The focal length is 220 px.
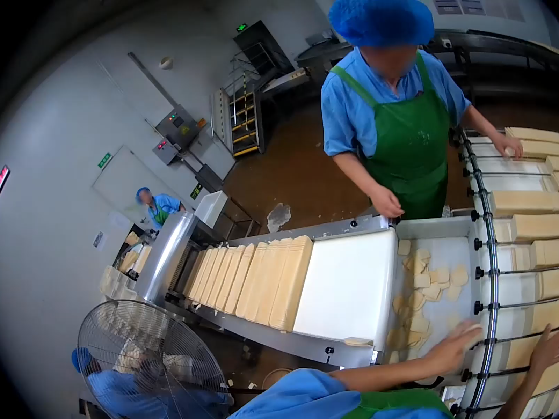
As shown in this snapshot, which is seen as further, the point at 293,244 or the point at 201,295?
the point at 201,295

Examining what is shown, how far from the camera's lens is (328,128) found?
679 millimetres

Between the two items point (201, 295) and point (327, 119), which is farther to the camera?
point (201, 295)

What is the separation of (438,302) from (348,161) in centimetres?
69.0

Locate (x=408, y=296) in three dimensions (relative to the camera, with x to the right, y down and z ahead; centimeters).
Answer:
(53.0, 35.9, 71.4)

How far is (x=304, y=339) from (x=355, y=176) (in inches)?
23.55

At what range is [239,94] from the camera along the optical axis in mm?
3731

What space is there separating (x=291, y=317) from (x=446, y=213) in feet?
4.783

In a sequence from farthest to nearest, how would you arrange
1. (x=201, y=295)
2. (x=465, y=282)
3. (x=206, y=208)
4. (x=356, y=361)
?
(x=206, y=208) > (x=201, y=295) > (x=465, y=282) > (x=356, y=361)

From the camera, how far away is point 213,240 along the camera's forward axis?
149.7 cm

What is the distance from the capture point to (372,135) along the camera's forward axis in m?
0.579

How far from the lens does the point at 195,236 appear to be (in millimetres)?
1594

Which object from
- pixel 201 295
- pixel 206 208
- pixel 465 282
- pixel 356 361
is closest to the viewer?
pixel 356 361

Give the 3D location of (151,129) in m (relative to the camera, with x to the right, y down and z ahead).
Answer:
(-2.351, -1.460, 3.218)

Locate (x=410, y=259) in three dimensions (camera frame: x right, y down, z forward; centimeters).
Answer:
(57.1, 21.5, 79.6)

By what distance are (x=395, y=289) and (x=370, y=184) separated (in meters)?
0.481

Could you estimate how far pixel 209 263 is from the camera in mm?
1329

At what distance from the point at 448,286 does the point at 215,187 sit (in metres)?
4.052

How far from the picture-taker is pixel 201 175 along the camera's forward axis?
3971 millimetres

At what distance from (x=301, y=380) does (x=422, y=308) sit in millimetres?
690

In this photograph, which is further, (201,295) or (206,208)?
(206,208)

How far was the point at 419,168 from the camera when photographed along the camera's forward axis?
608mm

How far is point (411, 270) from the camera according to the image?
0.759 m
